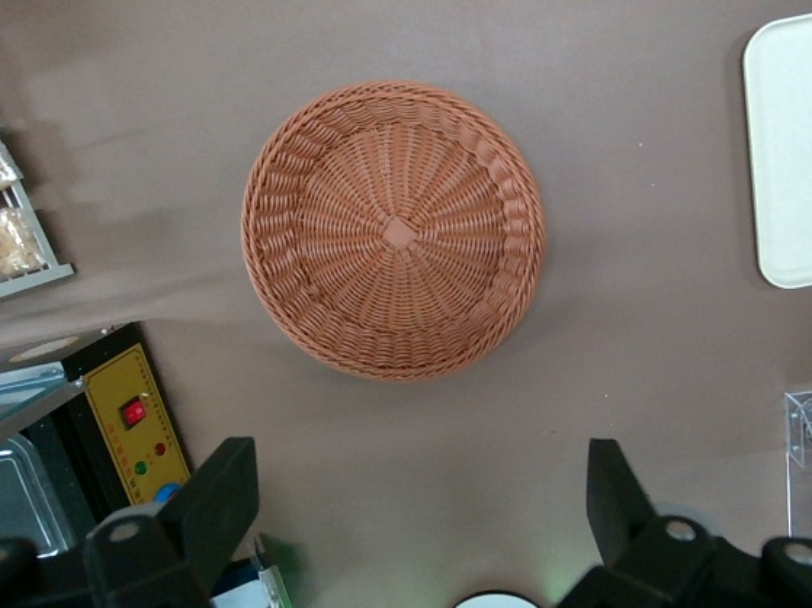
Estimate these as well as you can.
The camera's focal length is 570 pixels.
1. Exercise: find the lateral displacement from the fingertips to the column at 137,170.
This image doesn't seem to have a column in it.
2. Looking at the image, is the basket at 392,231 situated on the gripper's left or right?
Left
